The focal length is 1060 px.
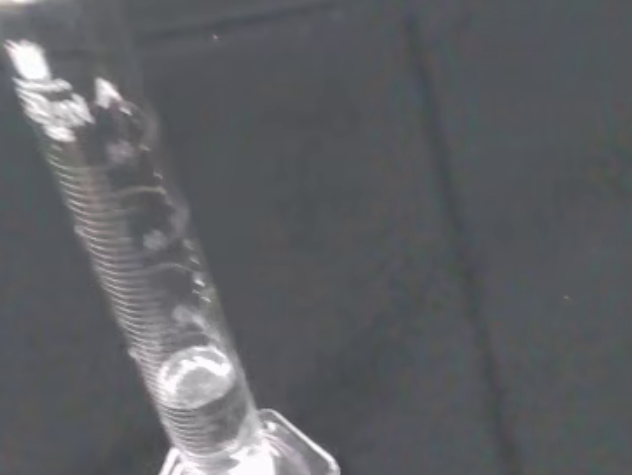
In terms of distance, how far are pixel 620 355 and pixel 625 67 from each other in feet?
0.525

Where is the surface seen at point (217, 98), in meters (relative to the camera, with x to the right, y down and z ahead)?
(-0.047, -0.067, 0.505)

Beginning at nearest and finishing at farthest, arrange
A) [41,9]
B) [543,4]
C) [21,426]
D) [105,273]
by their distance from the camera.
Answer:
[41,9]
[105,273]
[21,426]
[543,4]

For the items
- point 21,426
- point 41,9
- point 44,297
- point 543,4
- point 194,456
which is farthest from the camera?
point 543,4

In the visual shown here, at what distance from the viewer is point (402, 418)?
361 mm

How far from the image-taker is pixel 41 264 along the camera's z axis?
443mm

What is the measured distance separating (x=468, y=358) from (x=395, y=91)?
158mm

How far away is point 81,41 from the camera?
0.694 feet

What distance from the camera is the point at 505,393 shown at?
36.1 centimetres

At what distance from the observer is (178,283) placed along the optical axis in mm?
266

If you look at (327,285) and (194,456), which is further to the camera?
(327,285)

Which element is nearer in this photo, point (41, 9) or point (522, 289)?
point (41, 9)

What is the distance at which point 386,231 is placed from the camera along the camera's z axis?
424mm

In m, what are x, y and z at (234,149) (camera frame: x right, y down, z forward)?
(-0.036, -0.040, 0.476)

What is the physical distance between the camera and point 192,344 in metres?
0.284

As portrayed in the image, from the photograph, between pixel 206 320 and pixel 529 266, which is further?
pixel 529 266

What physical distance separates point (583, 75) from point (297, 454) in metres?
0.225

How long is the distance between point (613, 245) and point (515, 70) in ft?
0.378

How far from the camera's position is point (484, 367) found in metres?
0.370

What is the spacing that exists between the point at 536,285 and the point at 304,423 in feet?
0.325

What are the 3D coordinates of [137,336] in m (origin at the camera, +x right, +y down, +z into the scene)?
(-0.047, 0.026, 0.278)

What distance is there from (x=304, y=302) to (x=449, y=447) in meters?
0.083

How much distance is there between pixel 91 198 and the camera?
240mm
